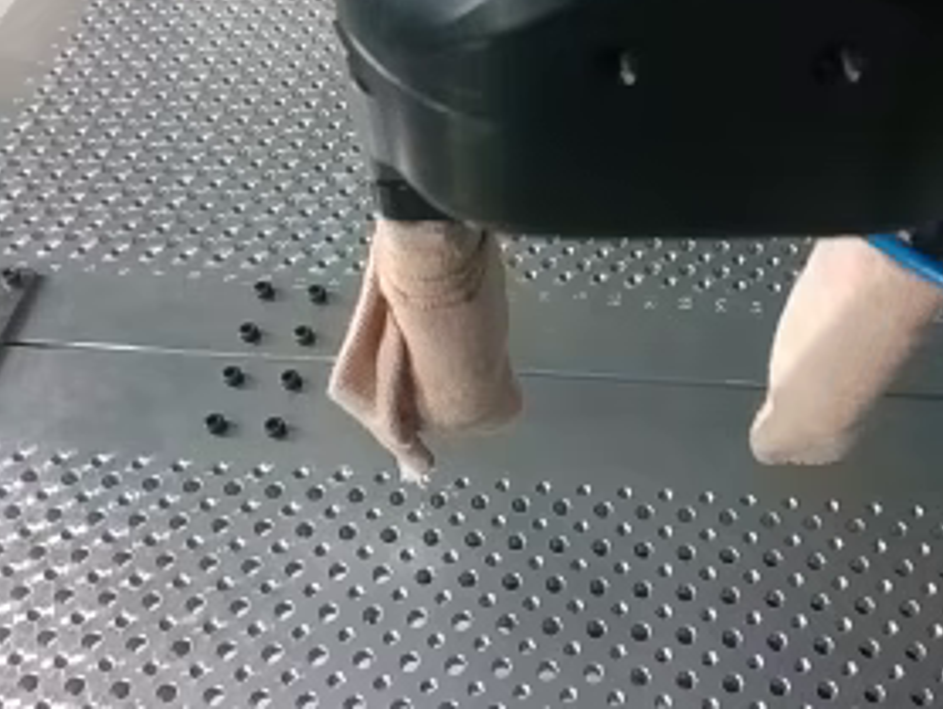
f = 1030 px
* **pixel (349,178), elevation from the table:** 0.0 centimeters.
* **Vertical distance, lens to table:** 44.4 centimeters.
